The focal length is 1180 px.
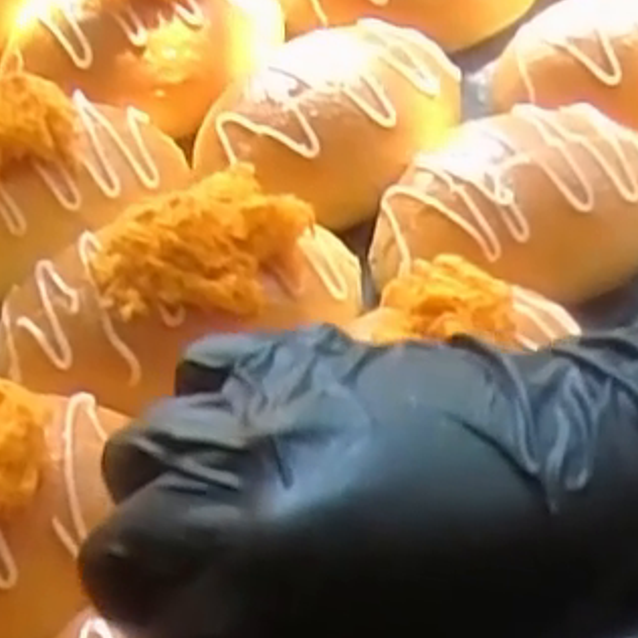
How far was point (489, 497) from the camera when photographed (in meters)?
0.218

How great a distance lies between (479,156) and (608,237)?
0.185ft

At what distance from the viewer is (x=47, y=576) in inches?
12.90

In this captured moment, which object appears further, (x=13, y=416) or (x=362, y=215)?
(x=362, y=215)

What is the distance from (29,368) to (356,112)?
6.23 inches

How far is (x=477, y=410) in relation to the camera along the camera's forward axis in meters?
0.231

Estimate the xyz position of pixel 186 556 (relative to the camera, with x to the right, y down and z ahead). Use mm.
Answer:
(-25, 44, 220)

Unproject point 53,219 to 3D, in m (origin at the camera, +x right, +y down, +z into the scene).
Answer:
(-0.094, -0.035, 0.428)

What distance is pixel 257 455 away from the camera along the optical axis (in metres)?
0.224

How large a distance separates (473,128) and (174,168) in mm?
121

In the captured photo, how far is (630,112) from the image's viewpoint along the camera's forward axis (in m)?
0.489

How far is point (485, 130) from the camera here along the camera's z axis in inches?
17.78

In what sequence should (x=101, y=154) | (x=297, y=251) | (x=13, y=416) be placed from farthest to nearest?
(x=101, y=154) → (x=297, y=251) → (x=13, y=416)

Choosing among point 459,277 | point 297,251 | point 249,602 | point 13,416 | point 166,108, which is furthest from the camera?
point 166,108

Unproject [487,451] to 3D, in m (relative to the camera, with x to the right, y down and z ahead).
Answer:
(0.032, 0.025, 0.221)

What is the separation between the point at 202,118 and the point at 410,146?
91mm

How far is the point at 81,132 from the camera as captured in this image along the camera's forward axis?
0.446m

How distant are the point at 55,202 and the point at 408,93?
145mm

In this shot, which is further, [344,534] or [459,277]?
[459,277]

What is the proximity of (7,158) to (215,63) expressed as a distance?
113 millimetres

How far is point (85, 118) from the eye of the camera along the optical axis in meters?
0.458

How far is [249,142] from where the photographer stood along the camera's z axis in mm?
457
